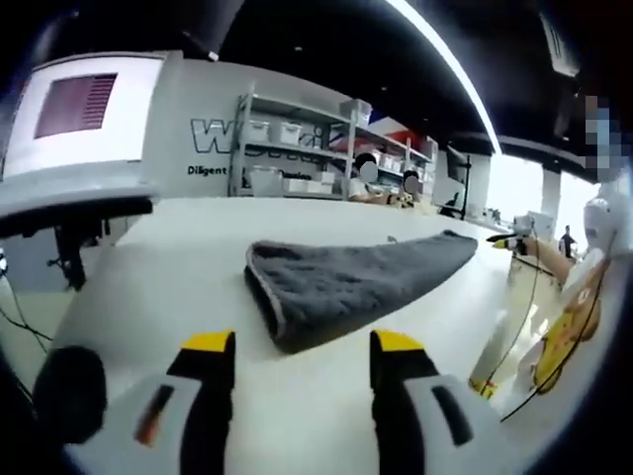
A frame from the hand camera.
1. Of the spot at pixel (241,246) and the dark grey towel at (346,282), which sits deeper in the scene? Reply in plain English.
It would be the spot at pixel (241,246).
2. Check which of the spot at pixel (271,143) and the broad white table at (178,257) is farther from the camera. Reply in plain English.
the spot at pixel (271,143)
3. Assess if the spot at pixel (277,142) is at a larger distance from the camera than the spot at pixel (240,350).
yes
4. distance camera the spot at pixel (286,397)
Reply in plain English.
About 10.6 cm.
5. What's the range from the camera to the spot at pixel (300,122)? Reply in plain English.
Maybe 282.5 cm.
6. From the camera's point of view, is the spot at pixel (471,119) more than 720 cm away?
no
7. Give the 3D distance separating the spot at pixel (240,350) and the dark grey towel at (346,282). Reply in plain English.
roughly 13.5 cm
